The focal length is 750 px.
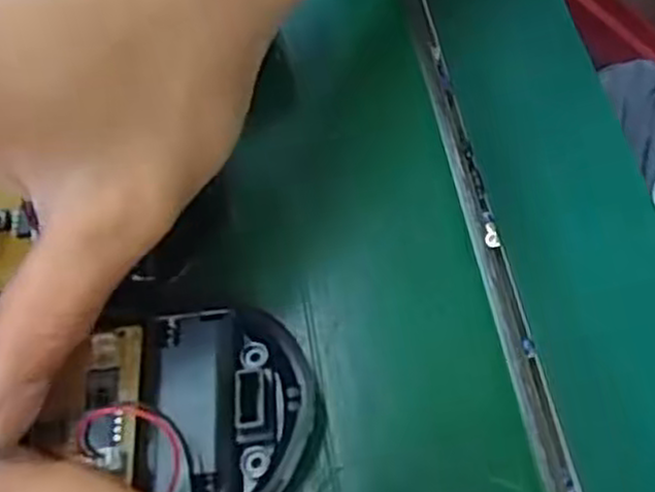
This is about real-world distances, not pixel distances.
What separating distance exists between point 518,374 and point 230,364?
0.079 meters

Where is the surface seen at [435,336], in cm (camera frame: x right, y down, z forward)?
(3.7, 2.8, 24.8)

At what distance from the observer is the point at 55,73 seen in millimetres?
144

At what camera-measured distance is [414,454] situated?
0.761 ft

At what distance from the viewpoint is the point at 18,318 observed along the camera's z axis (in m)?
0.171

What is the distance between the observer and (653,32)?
91.5 cm

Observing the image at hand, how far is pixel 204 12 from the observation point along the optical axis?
15.7 cm

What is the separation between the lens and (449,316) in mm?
251

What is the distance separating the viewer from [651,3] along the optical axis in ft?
3.980

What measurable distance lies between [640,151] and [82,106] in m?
0.362

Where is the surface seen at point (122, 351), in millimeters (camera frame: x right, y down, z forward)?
(-51, 25, 211)

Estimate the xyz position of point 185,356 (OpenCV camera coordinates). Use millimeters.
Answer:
(-34, 26, 205)

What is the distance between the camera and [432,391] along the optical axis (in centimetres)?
24.2

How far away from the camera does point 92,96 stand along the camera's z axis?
0.148 metres
